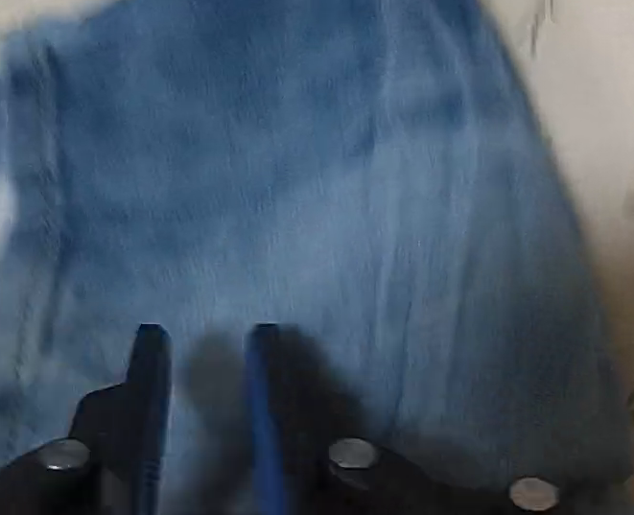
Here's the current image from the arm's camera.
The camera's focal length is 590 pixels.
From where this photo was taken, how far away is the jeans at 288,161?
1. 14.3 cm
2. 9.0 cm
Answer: 1. 14.3 cm
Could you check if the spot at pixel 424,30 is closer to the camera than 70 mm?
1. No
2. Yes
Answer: 1. No
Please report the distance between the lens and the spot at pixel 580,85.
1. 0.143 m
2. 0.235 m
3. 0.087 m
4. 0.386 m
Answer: 1. 0.143 m
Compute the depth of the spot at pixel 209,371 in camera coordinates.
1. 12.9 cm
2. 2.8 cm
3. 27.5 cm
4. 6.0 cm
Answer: 1. 12.9 cm
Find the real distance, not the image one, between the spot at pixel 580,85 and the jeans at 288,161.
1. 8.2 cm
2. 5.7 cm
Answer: 1. 8.2 cm
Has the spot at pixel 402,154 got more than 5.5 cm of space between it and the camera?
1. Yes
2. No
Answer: 1. Yes
